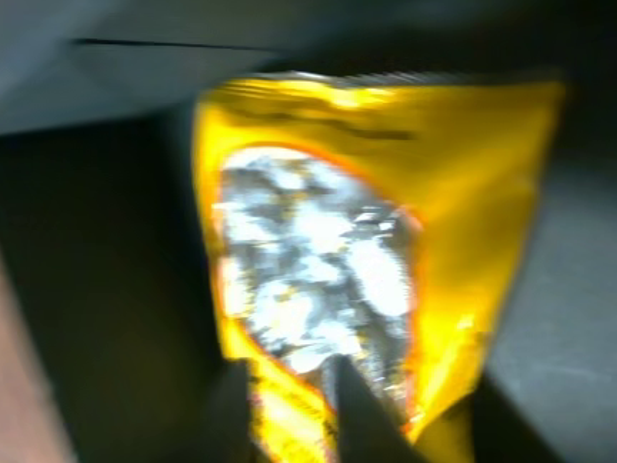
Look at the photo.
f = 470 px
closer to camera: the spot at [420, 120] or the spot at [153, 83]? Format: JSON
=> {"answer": "spot at [420, 120]"}
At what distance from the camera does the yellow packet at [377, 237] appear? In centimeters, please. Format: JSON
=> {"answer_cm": 11.8}
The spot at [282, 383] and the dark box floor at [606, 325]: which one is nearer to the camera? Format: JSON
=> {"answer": "dark box floor at [606, 325]"}
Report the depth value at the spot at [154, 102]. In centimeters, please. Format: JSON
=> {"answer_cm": 16.4}
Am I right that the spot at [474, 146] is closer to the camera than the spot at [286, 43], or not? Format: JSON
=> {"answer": true}
